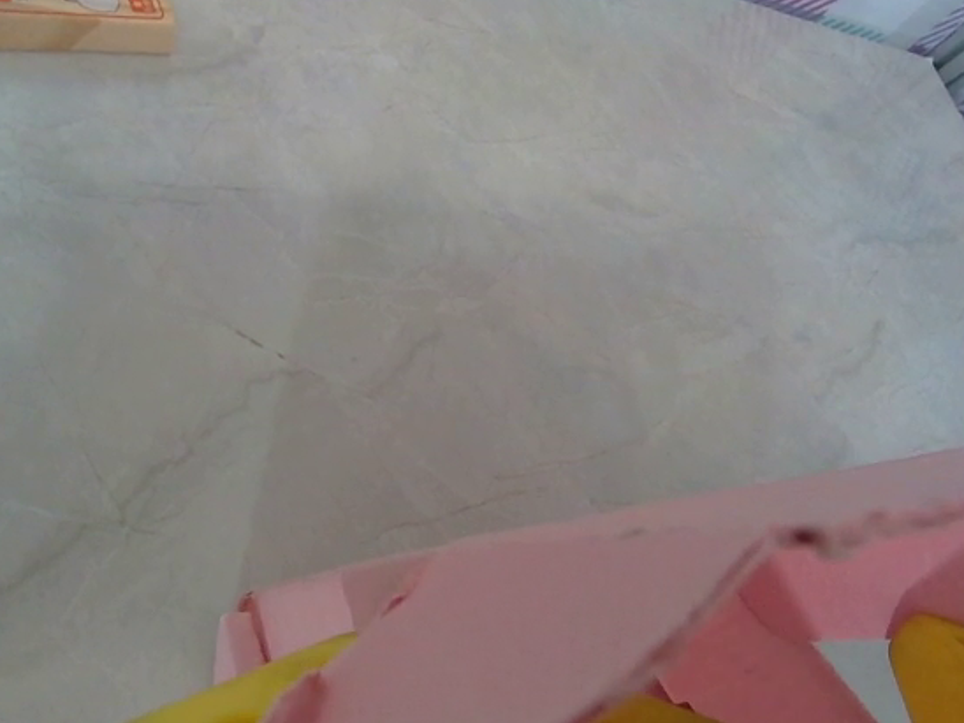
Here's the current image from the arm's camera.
Projected onto the approach axis, the distance from the fingertips to the small wooden block at x=20, y=18 comes to 18.1 centimetres.
The side of the gripper that the small wooden block at x=20, y=18 is on is the left.
